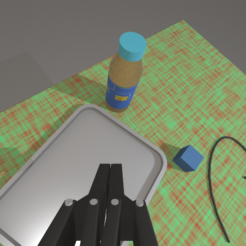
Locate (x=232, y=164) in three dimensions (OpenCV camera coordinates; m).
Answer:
(0.195, 0.073, 0.279)

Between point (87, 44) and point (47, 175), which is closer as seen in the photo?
point (47, 175)

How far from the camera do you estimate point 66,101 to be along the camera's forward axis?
27.2 centimetres

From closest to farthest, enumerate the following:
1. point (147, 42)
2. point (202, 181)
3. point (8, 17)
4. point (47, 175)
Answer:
1. point (47, 175)
2. point (202, 181)
3. point (147, 42)
4. point (8, 17)

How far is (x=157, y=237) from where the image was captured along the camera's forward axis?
21.8cm

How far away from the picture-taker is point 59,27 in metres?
1.396

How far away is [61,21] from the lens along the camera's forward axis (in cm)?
142.4

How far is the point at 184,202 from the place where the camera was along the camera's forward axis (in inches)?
9.52

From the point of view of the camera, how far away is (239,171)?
276 mm

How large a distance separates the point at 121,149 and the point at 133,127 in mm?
47

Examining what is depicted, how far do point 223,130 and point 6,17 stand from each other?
1.818 metres

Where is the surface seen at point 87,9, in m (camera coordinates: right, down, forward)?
(-0.350, -1.111, 1.540)

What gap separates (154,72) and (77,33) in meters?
1.357

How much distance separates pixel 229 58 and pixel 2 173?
6.630 ft

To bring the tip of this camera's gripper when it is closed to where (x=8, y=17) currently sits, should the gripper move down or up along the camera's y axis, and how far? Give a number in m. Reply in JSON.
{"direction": "up", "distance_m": 0.945}

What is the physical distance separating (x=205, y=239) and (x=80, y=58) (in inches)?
53.82

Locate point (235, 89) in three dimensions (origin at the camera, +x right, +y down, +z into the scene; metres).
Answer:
(0.249, -0.073, 0.349)

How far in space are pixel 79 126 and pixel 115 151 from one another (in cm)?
7.1

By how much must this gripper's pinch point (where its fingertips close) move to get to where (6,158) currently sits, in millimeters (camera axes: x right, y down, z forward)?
(-155, 2, 75)

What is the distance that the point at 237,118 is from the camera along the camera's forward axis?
32.0 centimetres

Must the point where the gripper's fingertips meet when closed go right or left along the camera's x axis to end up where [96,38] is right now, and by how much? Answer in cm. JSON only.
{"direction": "left", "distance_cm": 22.4}

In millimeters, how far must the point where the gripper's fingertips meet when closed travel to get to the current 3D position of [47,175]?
122

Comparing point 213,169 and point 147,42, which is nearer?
point 213,169

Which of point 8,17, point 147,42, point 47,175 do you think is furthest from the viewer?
point 8,17

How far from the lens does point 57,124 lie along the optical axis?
254mm

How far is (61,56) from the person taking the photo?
4.208ft
